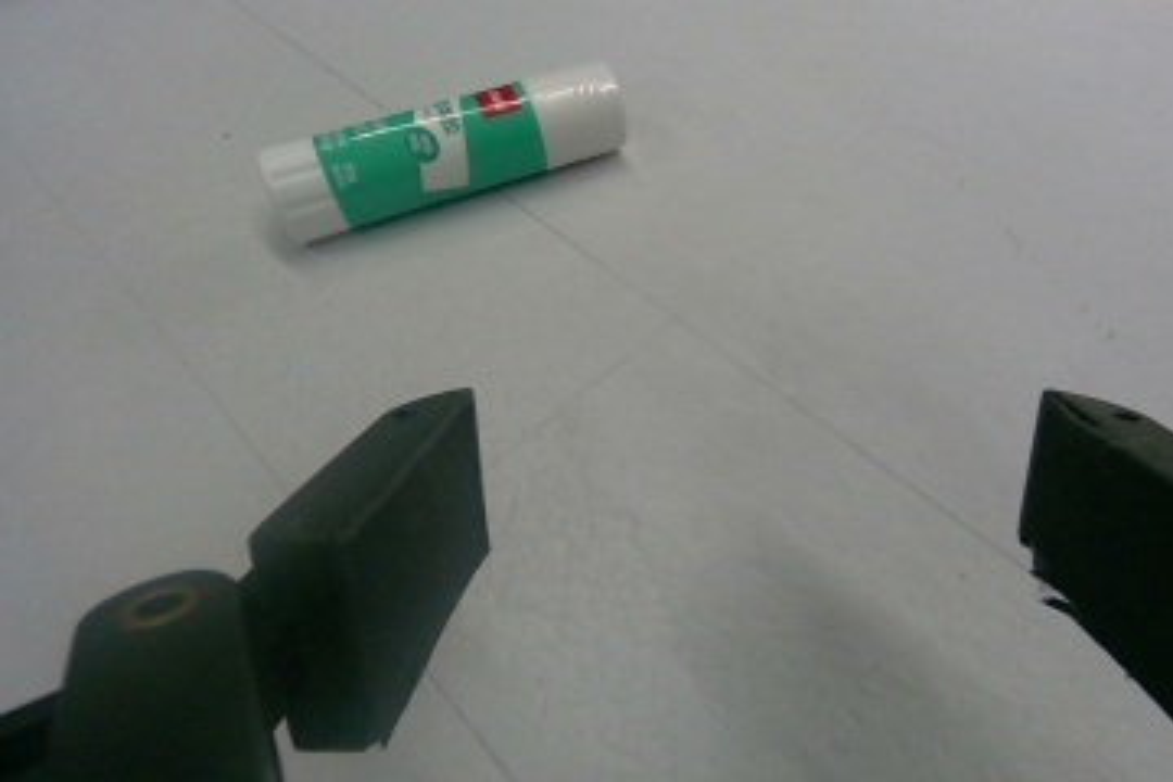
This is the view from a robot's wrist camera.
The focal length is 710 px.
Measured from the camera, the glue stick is 187 mm away.
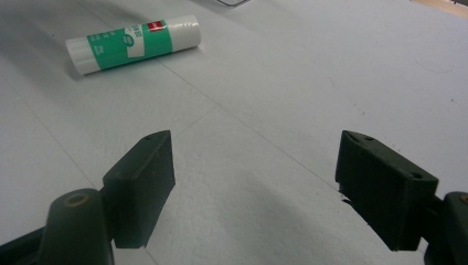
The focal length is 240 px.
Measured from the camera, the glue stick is 173 mm away.
